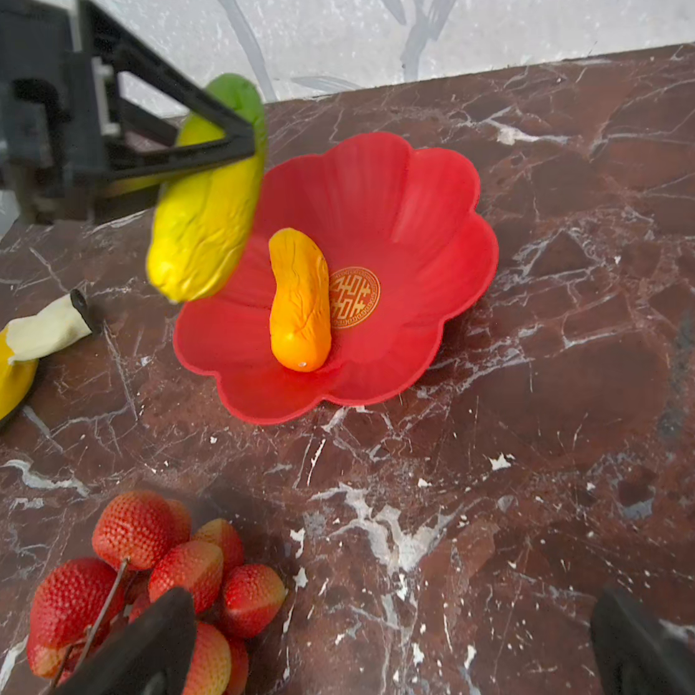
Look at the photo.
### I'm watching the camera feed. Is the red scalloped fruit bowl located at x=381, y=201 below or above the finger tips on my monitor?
above

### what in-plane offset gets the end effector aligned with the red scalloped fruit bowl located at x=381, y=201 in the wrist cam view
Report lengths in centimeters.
left: 0 / up: 4

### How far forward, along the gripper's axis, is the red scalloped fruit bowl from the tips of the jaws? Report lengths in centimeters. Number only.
34

